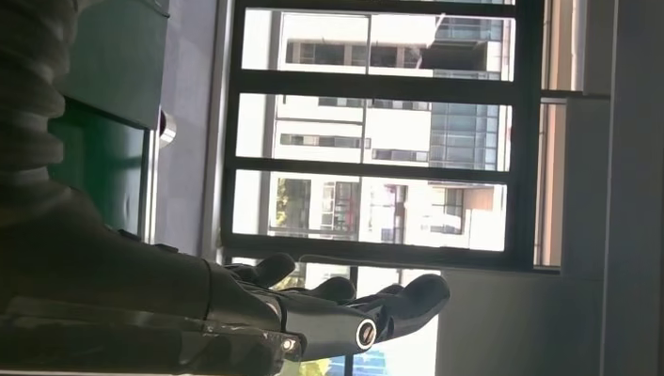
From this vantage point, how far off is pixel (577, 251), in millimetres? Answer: Roughly 2325 millimetres.
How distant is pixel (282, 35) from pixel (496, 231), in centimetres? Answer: 188.5 centimetres or so.
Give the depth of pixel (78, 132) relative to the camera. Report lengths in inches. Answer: 20.5 inches or so.
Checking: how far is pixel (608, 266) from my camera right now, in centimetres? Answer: Close to 217.2 centimetres.
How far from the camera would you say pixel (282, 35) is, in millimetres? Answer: That's 2726 millimetres.
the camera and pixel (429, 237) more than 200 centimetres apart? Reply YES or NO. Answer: YES
